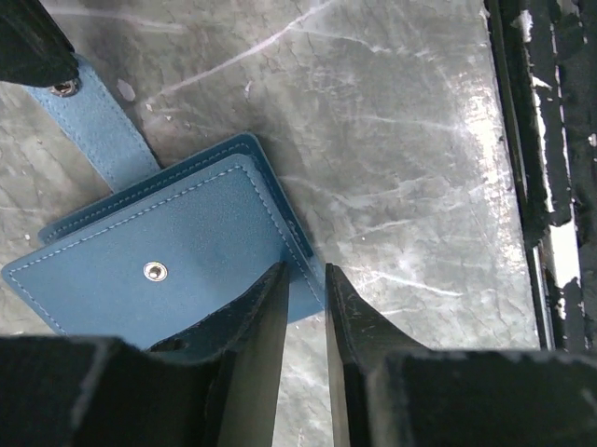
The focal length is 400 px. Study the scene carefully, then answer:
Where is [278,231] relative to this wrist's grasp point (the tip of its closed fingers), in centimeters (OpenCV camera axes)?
(-1.0, -1.5, 0.0)

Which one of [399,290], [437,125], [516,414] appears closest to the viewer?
[516,414]

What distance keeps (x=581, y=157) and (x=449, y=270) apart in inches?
2.66

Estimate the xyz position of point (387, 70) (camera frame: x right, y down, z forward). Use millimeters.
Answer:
(33, -56, 146)

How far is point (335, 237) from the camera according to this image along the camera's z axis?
170 mm

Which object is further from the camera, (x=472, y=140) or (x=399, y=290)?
(x=399, y=290)

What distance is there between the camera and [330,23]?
142 mm

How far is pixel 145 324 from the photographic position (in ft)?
0.542

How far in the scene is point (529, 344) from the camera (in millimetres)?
180

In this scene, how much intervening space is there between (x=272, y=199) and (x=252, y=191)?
0.058 ft

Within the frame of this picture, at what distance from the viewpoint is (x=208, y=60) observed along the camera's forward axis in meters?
0.150

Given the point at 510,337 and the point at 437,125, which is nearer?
the point at 437,125

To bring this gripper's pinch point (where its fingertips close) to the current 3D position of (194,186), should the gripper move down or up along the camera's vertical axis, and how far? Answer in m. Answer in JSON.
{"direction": "up", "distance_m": 0.031}

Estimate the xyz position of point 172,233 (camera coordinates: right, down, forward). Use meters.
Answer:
(-0.046, 0.004, 0.151)

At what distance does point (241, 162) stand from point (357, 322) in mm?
76

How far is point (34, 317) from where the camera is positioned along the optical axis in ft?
0.648

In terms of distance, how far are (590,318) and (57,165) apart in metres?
0.240

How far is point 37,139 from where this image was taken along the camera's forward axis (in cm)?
16.7

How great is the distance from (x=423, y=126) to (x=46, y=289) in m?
0.158

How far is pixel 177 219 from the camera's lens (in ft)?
0.489

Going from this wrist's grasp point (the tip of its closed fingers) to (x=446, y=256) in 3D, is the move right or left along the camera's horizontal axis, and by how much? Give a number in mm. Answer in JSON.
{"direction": "right", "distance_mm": 60}

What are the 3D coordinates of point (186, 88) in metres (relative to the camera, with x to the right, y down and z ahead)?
(-0.042, -0.051, 0.155)

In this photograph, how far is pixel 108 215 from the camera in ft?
0.537

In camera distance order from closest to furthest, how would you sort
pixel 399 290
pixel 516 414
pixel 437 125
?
pixel 516 414, pixel 437 125, pixel 399 290

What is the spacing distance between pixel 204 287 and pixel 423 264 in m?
0.092

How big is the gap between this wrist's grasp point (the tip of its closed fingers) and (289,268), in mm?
8
